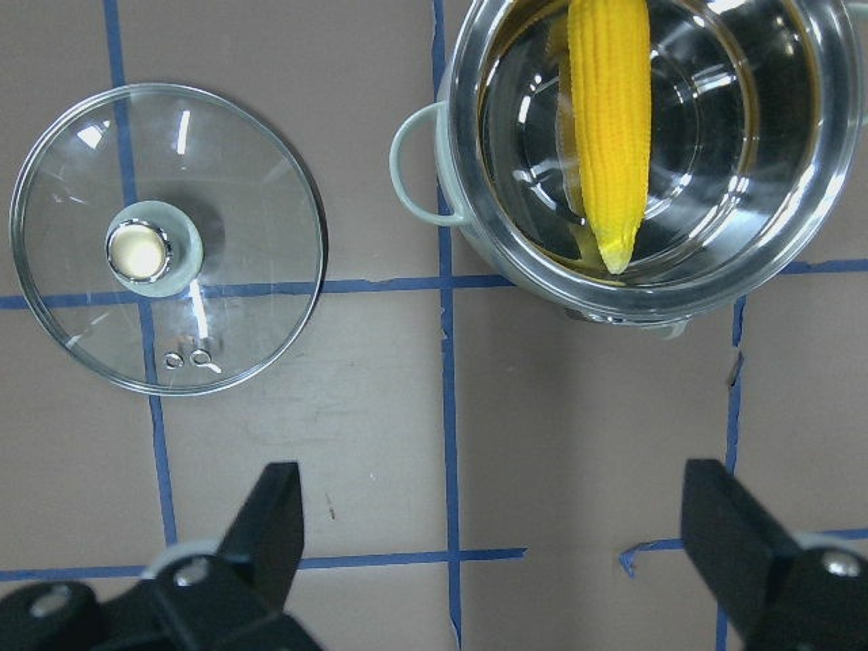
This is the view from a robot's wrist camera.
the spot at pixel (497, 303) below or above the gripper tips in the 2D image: above
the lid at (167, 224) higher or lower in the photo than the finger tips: higher
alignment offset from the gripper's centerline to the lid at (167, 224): left 21.4 centimetres and up 4.7 centimetres
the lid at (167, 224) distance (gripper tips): 37.1 centimetres
